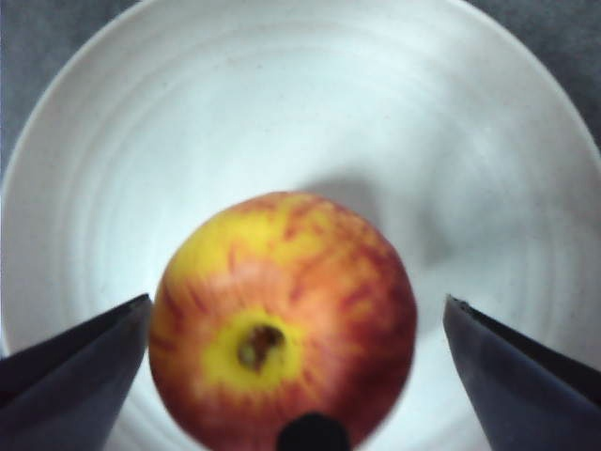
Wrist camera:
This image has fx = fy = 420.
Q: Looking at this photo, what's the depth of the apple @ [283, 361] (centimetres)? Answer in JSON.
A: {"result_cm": 9.6}
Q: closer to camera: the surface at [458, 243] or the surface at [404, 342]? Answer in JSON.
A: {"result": "surface at [404, 342]"}
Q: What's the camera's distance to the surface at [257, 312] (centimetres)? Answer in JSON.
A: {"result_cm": 9.5}
